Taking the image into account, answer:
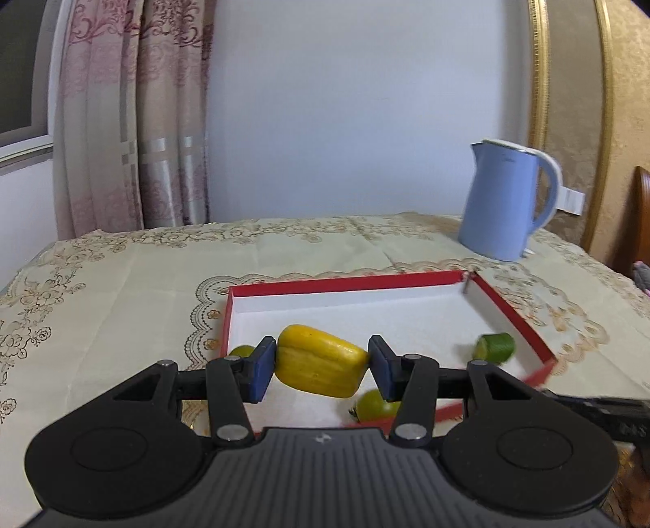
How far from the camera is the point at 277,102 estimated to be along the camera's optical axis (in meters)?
1.06

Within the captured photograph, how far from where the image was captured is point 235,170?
119.8 centimetres

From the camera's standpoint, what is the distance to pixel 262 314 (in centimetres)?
33.5

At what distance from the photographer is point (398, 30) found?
33.27 inches

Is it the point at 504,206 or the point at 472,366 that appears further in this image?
the point at 504,206

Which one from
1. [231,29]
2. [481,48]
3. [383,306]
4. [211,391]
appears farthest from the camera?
[231,29]

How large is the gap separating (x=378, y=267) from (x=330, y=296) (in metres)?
0.14

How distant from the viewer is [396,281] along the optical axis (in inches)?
14.51

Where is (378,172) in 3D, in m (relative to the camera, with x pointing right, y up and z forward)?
(0.210, 0.380, 1.118)

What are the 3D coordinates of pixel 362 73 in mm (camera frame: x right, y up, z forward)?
(144, 732, 955)

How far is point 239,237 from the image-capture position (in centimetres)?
53.2

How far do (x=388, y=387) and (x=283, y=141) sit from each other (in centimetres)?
117.4

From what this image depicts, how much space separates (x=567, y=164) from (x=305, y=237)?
1.02m

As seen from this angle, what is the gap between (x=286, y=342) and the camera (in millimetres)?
139

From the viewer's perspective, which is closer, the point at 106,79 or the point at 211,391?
the point at 211,391

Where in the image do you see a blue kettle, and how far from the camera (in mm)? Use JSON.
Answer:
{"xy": [507, 199], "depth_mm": 494}

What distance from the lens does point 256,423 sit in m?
0.21

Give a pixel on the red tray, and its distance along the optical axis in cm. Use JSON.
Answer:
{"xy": [345, 280], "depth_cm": 35.4}

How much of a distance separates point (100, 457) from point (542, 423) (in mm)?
100
